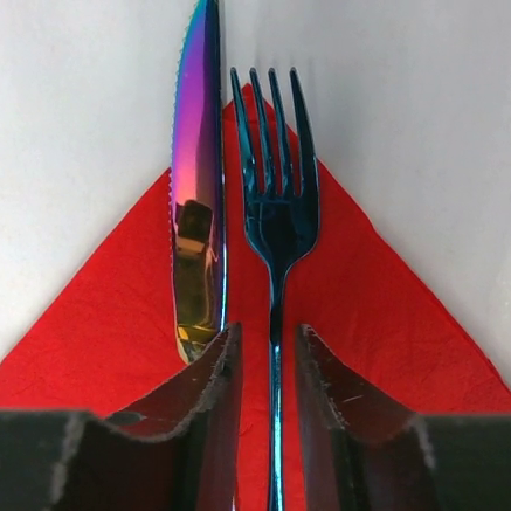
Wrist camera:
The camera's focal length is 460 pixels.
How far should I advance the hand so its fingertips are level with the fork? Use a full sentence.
In the gripper's forward direction, the gap from the tips to the fork measures 0.9 in.
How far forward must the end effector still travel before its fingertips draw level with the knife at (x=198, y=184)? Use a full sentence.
In the gripper's forward direction, the gap from the tips to the knife at (x=198, y=184) measures 1.2 in.
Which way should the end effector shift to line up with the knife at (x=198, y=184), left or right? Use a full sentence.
In the photo, the knife at (x=198, y=184) is found to the left of the gripper.
